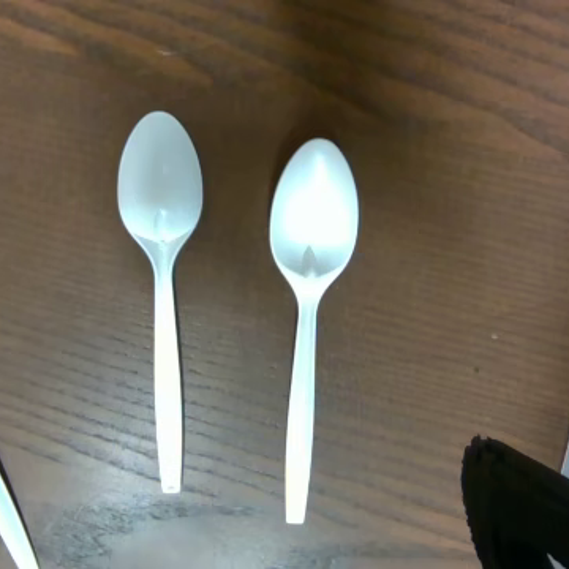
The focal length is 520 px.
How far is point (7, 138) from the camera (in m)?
0.230
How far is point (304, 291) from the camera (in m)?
0.225
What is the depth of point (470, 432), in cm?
23.2
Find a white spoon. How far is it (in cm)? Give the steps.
Location: (158, 168)
Edge pixels: (159, 113), (159, 478)
Size in pixels = 478 - 113 = 365 px
Actual size ≈ 16.4 cm
Depth = focal length × actual size / size in pixels = 520 × 16.4 / 365 = 23.4 cm
